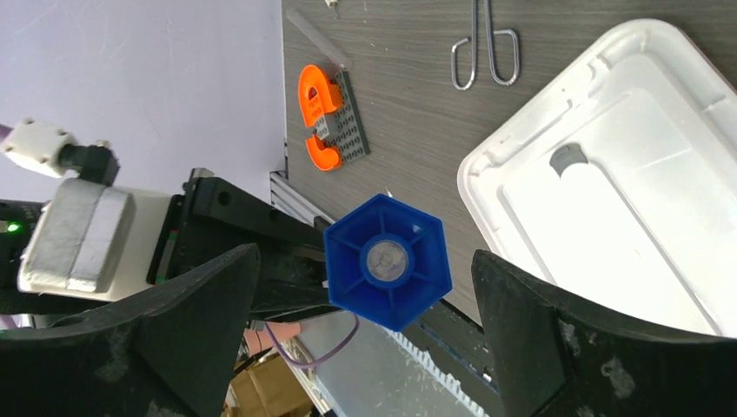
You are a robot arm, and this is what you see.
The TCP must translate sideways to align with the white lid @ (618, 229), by 19.9 cm right.
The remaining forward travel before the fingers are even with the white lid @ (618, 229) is 9.4 cm.
